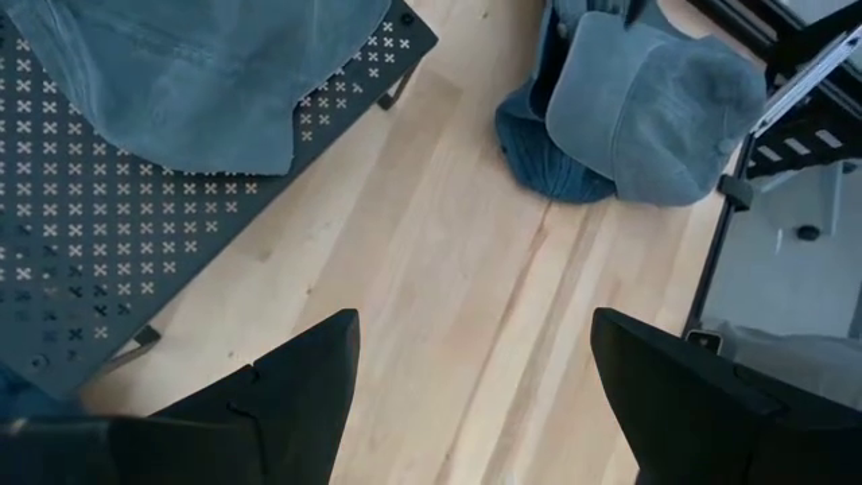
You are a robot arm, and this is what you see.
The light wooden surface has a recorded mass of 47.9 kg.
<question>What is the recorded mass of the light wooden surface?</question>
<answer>47.9 kg</answer>
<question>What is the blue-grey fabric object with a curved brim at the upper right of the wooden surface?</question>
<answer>It is a baseball-style cap.</answer>
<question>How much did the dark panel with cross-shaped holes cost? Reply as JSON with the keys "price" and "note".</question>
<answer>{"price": null, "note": "The photo does not show what the panel cost, so I can't tell."}</answer>
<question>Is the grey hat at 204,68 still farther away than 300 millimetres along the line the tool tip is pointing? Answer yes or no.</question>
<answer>No.</answer>
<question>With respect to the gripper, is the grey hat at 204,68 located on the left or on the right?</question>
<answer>Going by the photo, left.</answer>
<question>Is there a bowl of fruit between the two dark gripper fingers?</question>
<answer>No, there is only bare wooden surface between the gripper fingers.</answer>
